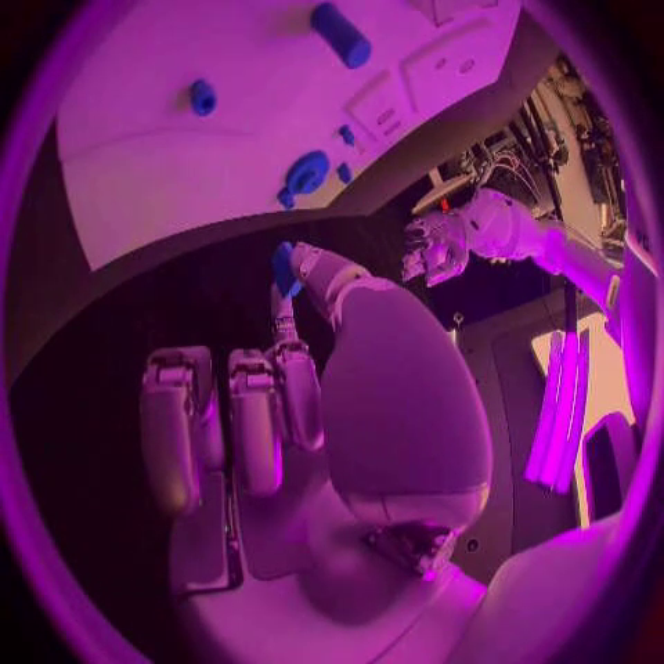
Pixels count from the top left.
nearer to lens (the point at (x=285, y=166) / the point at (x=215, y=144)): the point at (x=215, y=144)
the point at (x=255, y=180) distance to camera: 17.2 cm
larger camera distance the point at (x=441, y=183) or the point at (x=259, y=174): the point at (x=441, y=183)
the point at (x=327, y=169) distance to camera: 21.0 cm
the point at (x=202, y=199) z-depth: 14.1 cm
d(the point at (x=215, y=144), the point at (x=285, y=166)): 9.9 cm
